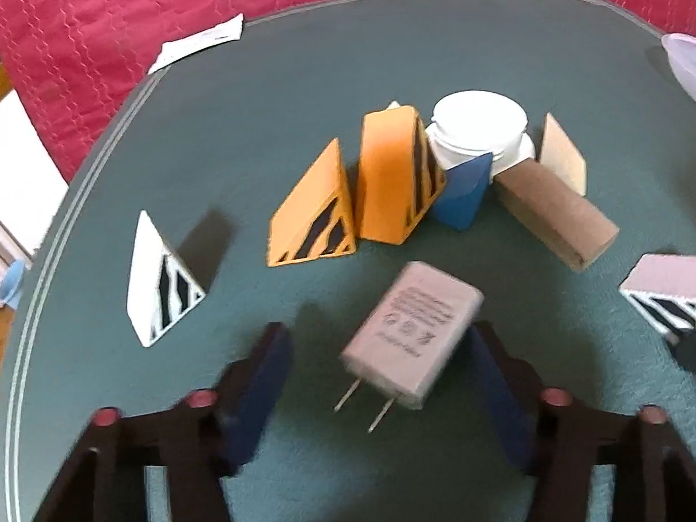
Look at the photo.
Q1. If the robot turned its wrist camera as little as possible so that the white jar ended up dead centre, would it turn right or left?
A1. right

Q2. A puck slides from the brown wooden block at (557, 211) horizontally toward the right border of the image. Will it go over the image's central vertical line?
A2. no

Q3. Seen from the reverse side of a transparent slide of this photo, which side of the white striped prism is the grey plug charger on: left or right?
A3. left

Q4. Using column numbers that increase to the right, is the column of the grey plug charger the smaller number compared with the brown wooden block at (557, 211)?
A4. yes

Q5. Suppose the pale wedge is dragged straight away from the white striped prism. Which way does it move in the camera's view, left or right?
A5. right

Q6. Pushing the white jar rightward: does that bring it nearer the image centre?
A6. no

